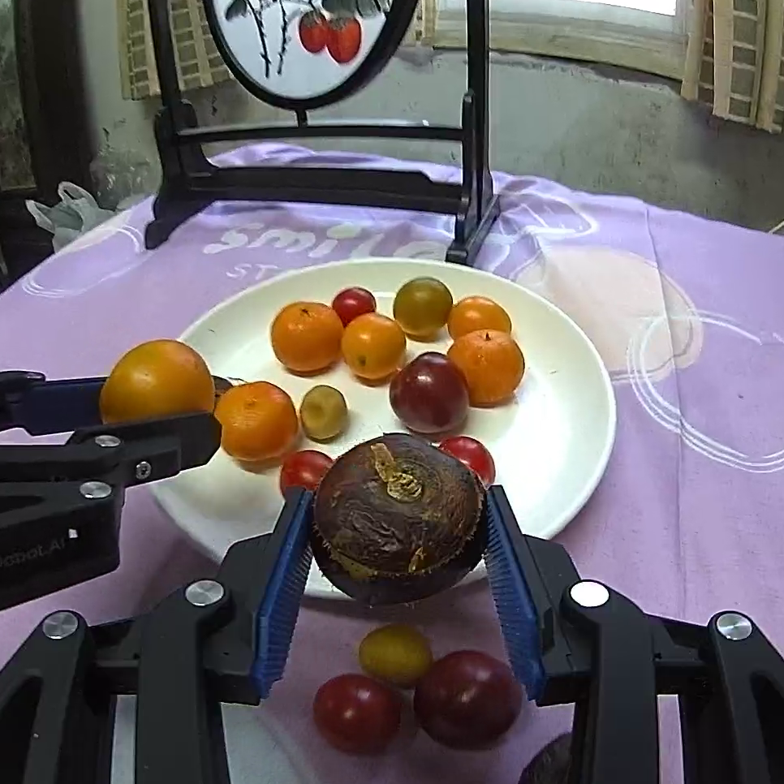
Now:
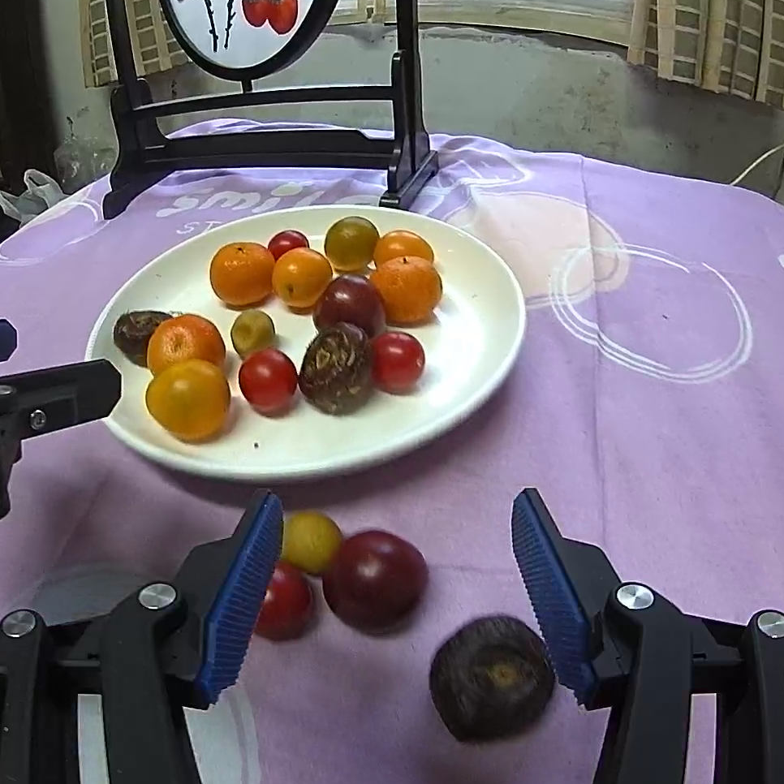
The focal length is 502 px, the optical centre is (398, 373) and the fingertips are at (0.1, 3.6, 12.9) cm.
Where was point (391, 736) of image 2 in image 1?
out of view
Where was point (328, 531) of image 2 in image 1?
[419, 646]
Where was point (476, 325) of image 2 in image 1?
[557, 405]
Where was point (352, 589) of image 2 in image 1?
[444, 709]
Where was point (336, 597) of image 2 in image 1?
[427, 715]
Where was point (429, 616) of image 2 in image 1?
[521, 736]
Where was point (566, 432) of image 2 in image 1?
[649, 528]
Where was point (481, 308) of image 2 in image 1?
[562, 386]
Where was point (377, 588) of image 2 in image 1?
[470, 709]
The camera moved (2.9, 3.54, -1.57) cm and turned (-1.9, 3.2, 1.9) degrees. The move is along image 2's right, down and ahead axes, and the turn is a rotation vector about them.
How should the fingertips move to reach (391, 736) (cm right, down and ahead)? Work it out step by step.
Match in image 1: out of view, so can't triangulate
Estimated depth: about 14.1 cm
Right of the camera: about -0.2 cm
Down from the camera: about 12.6 cm
Offset = (right, down, depth) - fingertips = (-0.2, 12.6, 14.1) - (0.1, 3.6, 12.9) = (-0.3, 9.0, 1.2) cm
Between the fingers? no
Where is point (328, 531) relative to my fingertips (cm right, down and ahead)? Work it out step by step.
Match in image 1: (419, 646)
Lens distortion: too large to triangulate
Estimated depth: about 18.6 cm
Right of the camera: about -2.7 cm
Down from the camera: about 6.1 cm
Offset = (right, down, depth) - fingertips = (-2.7, 6.1, 18.6) - (0.1, 3.6, 12.9) = (-2.8, 2.5, 5.7) cm
Between the fingers? no
